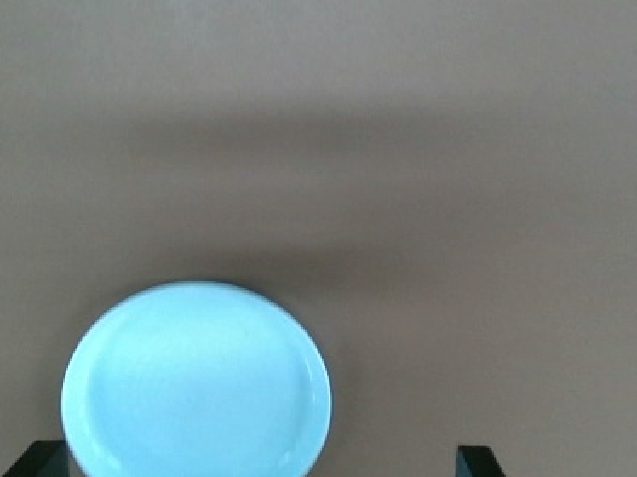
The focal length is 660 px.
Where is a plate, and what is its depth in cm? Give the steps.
Pixel: (196, 389)
Endpoints: (62, 402), (331, 402)
Span in the image = 331 - 62 = 269 px
Real span ≈ 18.9 cm
Distance = focal length * real span / span in the image = 660 * 18.9 / 269 = 46.4 cm
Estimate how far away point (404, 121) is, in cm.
43.7
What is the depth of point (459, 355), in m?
0.48
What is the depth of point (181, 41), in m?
0.41
